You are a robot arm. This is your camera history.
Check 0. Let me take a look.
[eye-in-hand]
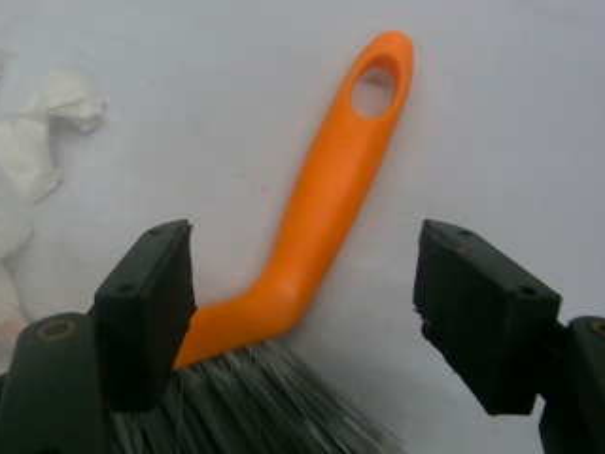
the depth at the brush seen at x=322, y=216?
5.4 inches
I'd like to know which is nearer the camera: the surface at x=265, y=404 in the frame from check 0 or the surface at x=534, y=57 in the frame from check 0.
The surface at x=265, y=404 in the frame from check 0
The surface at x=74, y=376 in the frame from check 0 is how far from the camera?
2.1 inches
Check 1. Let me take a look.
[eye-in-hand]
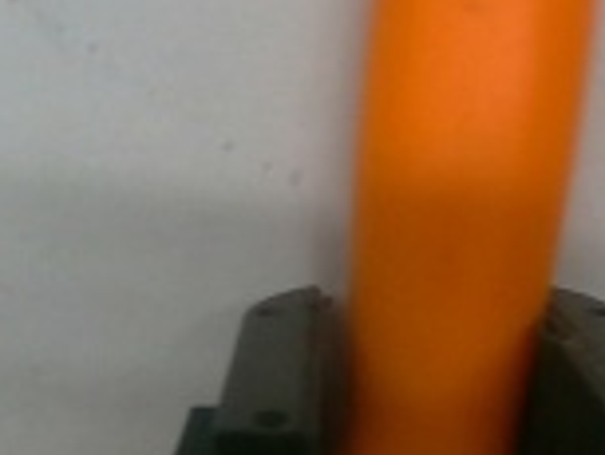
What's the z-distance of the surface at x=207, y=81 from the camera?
4.3 inches
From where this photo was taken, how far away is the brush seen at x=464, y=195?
3.2 inches
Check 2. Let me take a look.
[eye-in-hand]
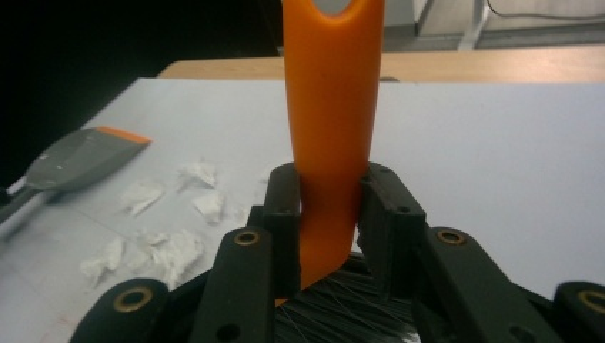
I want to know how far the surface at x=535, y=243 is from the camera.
8.4 inches
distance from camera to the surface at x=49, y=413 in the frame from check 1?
4.3 inches
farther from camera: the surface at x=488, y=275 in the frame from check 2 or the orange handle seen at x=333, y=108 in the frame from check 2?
The orange handle seen at x=333, y=108 in the frame from check 2
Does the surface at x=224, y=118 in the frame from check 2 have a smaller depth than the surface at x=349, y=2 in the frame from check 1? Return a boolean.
False
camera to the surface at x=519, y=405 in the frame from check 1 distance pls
3.4 inches
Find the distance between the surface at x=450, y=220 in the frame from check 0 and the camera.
6.0 inches
